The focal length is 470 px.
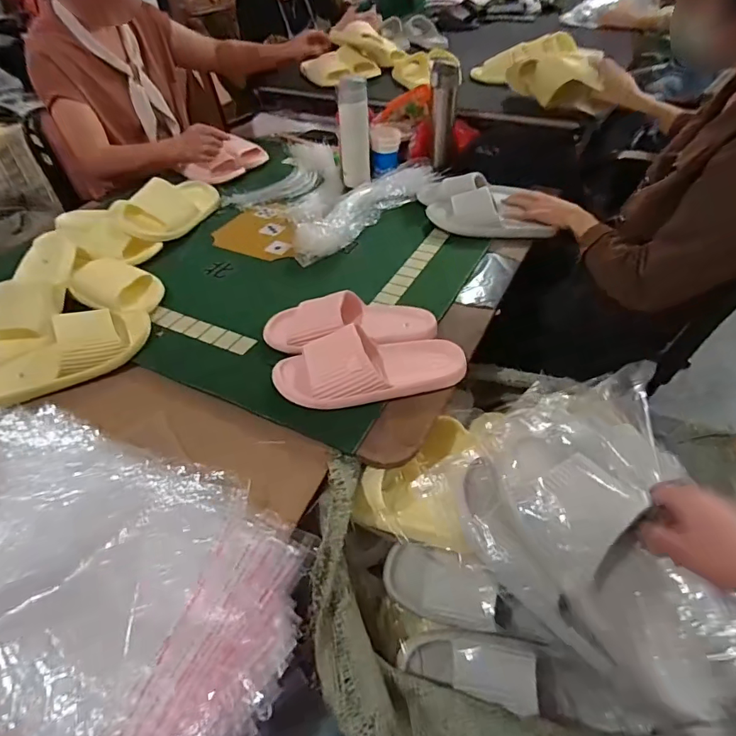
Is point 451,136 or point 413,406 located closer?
point 413,406

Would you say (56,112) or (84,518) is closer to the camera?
(84,518)

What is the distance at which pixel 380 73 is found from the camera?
1414mm

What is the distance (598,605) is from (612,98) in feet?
3.646

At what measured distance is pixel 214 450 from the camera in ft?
1.975

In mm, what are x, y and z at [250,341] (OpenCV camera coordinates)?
(-185, -42, 736)

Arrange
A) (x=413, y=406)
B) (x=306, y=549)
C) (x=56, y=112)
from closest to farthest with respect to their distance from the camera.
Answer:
(x=306, y=549) → (x=413, y=406) → (x=56, y=112)

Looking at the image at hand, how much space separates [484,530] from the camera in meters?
0.472

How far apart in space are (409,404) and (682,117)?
929 millimetres

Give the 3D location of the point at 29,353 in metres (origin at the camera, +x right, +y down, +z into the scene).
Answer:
(-0.521, -0.023, 0.722)

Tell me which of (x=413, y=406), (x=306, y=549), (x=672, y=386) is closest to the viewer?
(x=306, y=549)

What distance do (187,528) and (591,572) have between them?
15.05 inches

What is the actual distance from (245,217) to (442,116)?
1.761 ft

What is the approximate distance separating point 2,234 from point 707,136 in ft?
8.094

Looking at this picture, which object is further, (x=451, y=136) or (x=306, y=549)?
(x=451, y=136)

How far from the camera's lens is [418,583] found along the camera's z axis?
52.1 centimetres

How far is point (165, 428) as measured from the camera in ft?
2.004

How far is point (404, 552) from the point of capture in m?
0.536

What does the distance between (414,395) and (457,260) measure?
1.249 feet

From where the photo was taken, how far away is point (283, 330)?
70.2 cm

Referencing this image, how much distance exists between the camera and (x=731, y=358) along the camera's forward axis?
143.8 cm

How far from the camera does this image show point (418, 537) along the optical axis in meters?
0.535

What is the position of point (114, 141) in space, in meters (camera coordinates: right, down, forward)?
(-0.655, -0.585, 1.209)
